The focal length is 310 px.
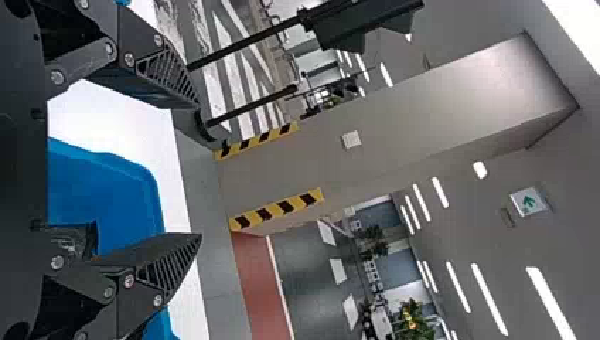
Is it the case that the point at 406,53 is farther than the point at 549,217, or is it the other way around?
the point at 406,53

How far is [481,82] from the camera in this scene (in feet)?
7.602

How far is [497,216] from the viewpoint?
407.4 cm

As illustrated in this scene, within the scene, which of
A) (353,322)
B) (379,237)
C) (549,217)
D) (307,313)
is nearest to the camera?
(549,217)

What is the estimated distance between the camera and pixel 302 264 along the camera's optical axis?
4479mm

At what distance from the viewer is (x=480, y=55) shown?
2383 millimetres

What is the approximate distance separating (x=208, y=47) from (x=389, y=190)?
2.709 m

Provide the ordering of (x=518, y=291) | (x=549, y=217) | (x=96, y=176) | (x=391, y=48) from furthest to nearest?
1. (x=391, y=48)
2. (x=518, y=291)
3. (x=549, y=217)
4. (x=96, y=176)

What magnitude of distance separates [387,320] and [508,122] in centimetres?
770.9

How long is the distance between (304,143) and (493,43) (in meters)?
1.978

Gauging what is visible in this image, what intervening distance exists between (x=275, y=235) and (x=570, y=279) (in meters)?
3.065

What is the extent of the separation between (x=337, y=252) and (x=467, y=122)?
6621 mm

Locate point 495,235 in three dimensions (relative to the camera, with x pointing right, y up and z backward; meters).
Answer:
(2.741, -0.965, -4.375)

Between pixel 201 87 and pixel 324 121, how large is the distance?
135.3 centimetres

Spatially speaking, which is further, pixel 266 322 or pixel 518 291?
pixel 518 291

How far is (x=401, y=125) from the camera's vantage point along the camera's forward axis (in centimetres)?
237.8

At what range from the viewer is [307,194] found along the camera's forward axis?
7.902 feet

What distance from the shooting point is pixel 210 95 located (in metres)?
3.192

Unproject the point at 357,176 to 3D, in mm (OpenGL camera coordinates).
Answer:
(400, -59, -2345)

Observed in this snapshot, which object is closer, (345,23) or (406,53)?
(345,23)

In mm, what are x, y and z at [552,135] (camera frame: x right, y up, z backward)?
(1996, 268, -2454)

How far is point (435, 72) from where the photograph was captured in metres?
2.439

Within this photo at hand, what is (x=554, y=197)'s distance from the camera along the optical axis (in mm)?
2741
